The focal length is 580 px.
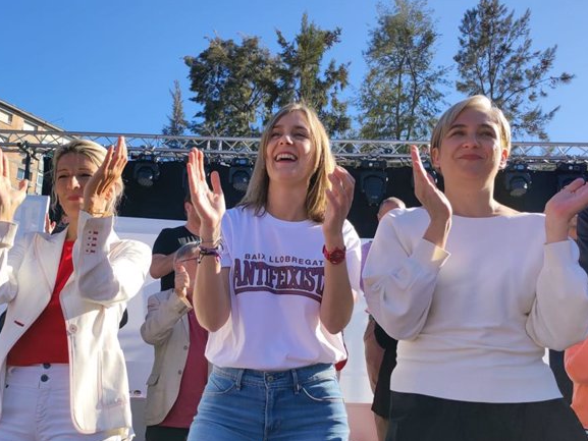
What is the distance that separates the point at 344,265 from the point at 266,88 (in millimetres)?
19525

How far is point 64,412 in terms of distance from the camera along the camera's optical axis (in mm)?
1994

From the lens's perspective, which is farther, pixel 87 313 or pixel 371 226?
pixel 371 226

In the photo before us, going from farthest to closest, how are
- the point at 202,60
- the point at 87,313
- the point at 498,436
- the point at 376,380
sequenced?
the point at 202,60, the point at 376,380, the point at 87,313, the point at 498,436

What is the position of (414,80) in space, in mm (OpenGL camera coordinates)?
(4186, 4862, -20202)

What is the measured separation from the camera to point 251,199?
7.06 ft

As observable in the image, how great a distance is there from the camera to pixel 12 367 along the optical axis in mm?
2071

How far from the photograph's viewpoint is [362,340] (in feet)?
17.8

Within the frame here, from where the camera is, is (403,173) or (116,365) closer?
(116,365)

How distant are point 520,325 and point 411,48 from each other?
19954 millimetres

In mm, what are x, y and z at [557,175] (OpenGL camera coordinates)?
(3900, 663, -8587)

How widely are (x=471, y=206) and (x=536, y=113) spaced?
1959 centimetres

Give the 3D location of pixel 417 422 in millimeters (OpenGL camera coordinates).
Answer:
(322, -527, -1516)

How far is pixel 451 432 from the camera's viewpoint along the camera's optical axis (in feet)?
4.88

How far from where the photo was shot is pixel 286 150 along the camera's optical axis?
2094 mm

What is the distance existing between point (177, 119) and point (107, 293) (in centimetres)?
2391

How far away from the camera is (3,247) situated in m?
2.18

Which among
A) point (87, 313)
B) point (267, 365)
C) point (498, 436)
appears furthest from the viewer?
point (87, 313)

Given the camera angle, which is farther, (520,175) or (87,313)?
(520,175)

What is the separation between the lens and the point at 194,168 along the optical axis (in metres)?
2.06

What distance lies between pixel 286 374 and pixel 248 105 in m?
19.6

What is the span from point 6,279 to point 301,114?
127cm

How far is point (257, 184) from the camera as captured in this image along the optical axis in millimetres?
2175
